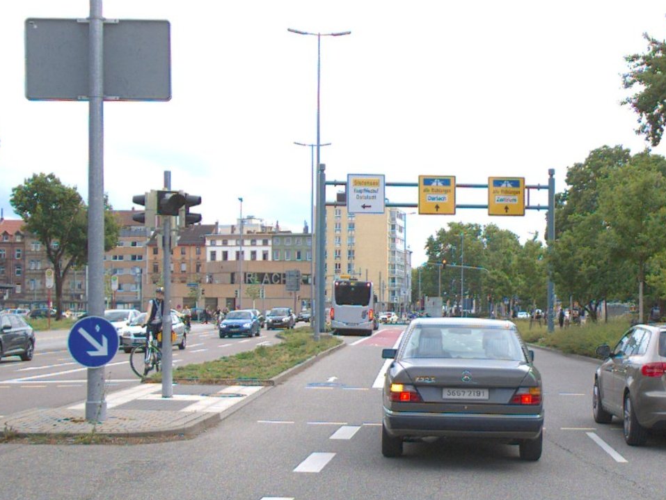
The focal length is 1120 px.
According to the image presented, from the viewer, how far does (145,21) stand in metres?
14.3

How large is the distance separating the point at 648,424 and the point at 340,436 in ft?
11.9

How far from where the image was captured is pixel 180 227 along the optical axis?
18.5 metres

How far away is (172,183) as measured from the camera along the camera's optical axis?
18529mm

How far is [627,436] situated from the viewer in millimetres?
13804

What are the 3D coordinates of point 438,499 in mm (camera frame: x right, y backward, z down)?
(835, -8895, 1903)

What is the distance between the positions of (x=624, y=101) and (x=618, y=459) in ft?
108

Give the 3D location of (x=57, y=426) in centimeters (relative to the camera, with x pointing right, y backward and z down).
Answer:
(-313, -1327, 193)

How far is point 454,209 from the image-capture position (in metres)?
52.1

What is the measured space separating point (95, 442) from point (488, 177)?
41452mm

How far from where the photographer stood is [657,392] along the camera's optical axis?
1239cm

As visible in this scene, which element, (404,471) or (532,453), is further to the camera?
(532,453)

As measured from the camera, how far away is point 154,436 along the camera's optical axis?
12809 mm

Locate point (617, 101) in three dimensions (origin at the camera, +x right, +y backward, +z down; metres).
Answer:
(10.97, -42.74, -5.50)

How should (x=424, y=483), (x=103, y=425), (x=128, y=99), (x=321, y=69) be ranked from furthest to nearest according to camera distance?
1. (x=321, y=69)
2. (x=128, y=99)
3. (x=103, y=425)
4. (x=424, y=483)

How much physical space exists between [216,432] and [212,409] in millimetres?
1842

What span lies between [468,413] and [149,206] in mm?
9182

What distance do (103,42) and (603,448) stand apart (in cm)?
757

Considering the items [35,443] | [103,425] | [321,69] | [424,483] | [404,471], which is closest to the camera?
[424,483]

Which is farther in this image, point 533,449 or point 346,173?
point 346,173

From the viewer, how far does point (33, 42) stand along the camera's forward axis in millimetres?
14375

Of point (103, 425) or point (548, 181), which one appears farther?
point (548, 181)

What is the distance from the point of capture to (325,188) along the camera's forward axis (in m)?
52.1
